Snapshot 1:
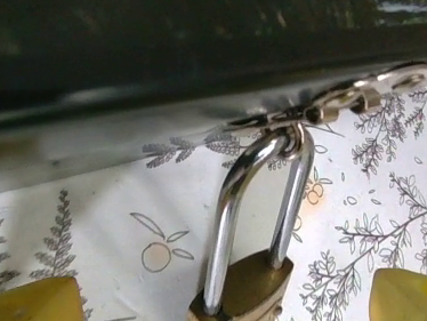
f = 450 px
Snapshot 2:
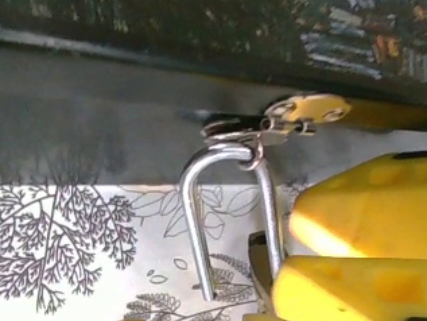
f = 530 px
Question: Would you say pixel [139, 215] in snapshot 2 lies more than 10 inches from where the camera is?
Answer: Nope

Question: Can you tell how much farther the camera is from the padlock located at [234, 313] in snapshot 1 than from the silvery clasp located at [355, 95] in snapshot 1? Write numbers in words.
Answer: Two inches

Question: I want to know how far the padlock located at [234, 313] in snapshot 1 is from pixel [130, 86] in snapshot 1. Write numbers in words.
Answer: Three inches

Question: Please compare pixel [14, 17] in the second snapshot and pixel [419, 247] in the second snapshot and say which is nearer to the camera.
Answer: Pixel [14, 17] in the second snapshot

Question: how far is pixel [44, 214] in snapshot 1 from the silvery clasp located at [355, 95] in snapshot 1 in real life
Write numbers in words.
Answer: Three inches

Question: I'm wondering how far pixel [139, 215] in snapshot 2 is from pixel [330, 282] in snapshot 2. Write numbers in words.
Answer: Three inches

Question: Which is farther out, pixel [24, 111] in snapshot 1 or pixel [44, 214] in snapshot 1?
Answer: Pixel [44, 214] in snapshot 1

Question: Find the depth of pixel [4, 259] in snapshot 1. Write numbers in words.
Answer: Four inches

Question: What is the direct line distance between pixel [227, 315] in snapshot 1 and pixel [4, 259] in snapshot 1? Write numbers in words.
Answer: Two inches

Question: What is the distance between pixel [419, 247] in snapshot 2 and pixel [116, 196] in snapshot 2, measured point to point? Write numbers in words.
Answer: Four inches

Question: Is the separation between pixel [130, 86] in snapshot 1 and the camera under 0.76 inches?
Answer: Nope

